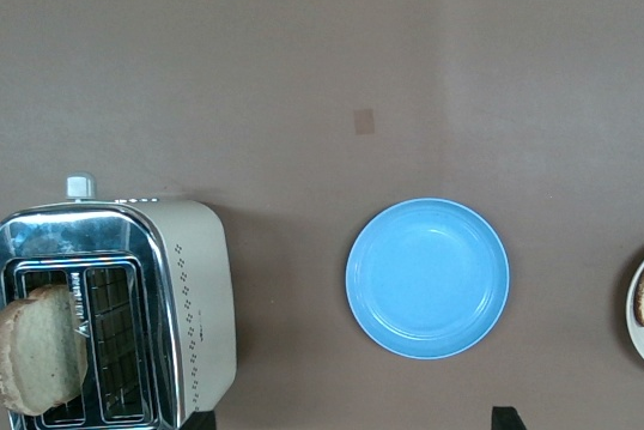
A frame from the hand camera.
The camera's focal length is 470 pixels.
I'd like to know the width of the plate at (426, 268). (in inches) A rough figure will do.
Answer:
8 in.
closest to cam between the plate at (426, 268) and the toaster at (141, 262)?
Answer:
The toaster.
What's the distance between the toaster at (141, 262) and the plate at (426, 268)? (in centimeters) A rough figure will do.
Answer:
32 cm.
